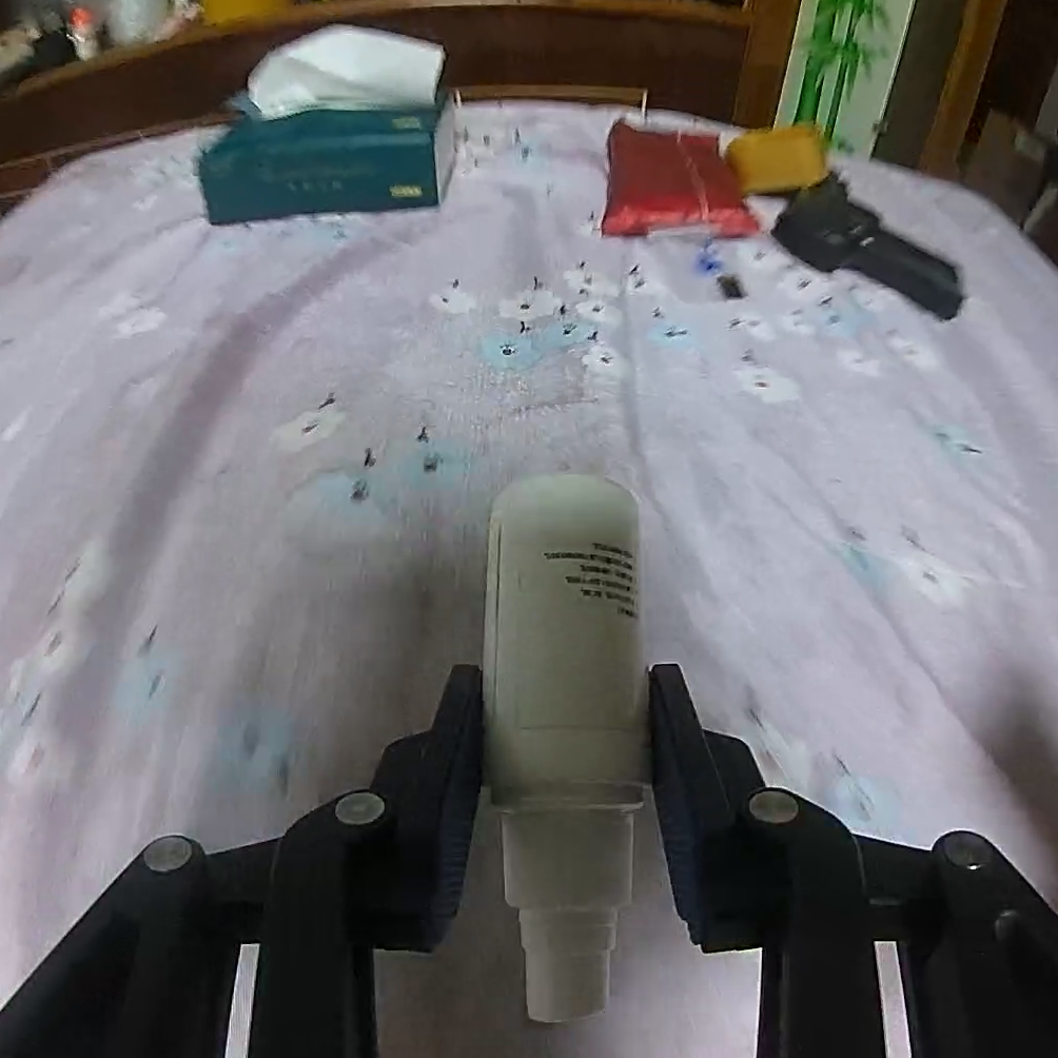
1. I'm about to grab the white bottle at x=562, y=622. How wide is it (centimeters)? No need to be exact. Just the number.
3
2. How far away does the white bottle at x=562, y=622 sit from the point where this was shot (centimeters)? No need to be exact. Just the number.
10
